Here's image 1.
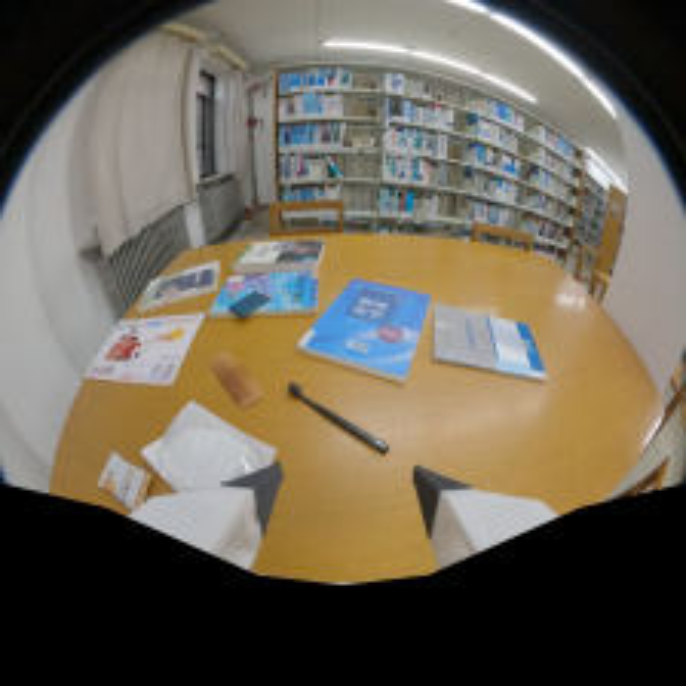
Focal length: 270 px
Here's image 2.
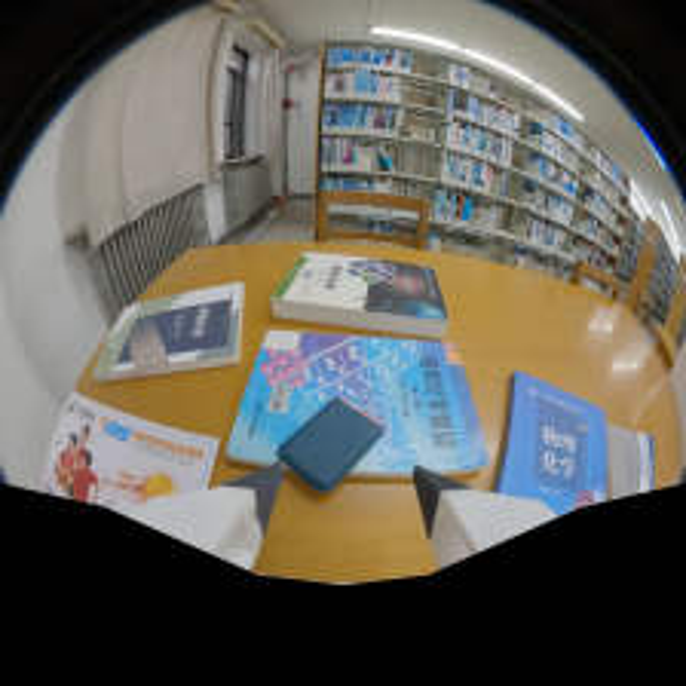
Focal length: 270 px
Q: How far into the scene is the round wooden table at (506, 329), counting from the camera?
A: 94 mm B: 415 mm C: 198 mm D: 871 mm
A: B
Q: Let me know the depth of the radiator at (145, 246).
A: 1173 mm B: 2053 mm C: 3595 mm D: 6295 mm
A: A
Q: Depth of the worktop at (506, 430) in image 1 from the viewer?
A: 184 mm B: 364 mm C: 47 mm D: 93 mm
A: B
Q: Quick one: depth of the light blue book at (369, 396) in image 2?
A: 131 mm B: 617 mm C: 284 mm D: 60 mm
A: C
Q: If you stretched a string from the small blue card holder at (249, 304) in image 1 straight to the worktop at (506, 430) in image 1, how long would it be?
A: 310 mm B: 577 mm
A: B
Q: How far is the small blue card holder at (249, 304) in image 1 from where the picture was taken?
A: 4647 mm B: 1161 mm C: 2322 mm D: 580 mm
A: D
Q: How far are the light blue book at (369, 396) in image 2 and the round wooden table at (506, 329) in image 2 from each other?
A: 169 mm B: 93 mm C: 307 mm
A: C
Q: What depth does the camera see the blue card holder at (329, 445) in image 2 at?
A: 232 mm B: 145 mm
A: A
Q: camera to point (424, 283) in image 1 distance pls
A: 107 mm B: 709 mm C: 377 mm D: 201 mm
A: B
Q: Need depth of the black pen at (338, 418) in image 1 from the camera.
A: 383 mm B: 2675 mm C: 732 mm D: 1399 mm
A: A
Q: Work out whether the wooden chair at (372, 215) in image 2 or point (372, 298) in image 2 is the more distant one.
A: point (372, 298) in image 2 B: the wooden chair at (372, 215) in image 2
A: B
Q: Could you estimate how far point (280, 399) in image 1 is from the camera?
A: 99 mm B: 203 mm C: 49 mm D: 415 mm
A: D
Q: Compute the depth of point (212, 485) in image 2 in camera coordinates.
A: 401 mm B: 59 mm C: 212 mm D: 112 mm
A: C
